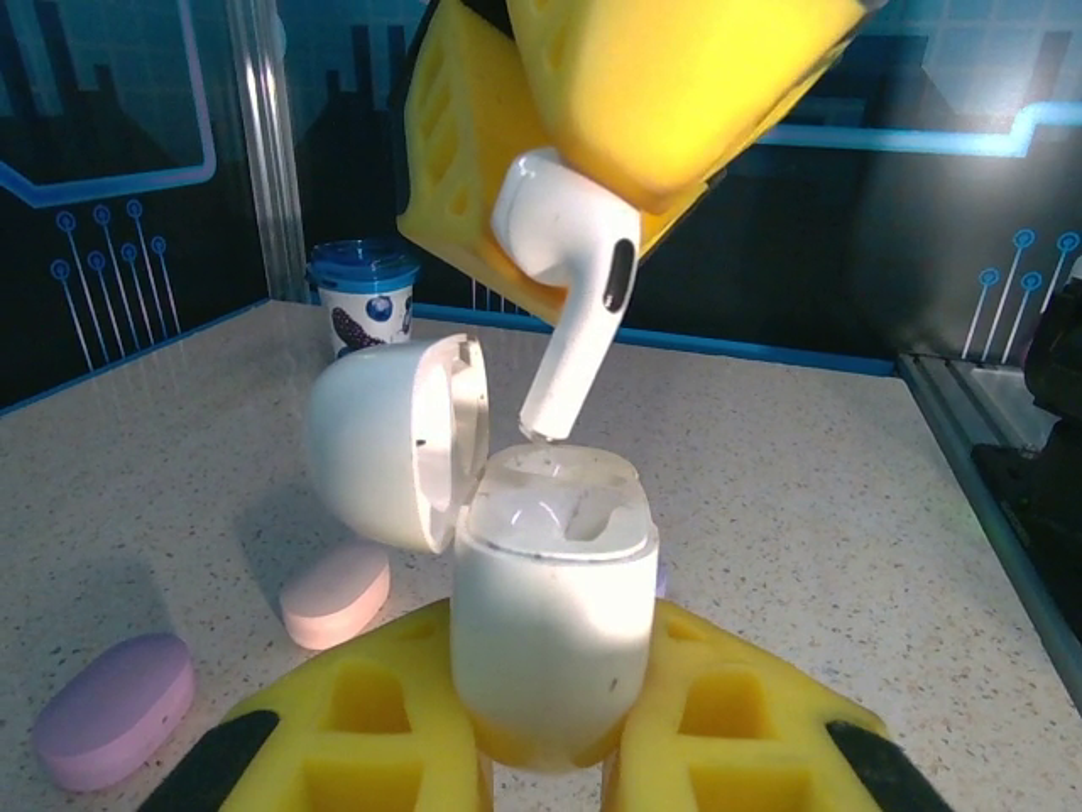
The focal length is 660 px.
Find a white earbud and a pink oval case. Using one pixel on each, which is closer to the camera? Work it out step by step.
White earbud: pixel (568, 281), depth ≈ 7.1 cm
Pink oval case: pixel (333, 596), depth ≈ 30.3 cm
Compare the depths: 7.1 < 30.3
Answer: white earbud
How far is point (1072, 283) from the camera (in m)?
0.354
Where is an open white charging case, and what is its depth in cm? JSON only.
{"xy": [548, 633], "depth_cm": 6.2}
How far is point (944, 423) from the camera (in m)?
0.536
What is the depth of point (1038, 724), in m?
0.278
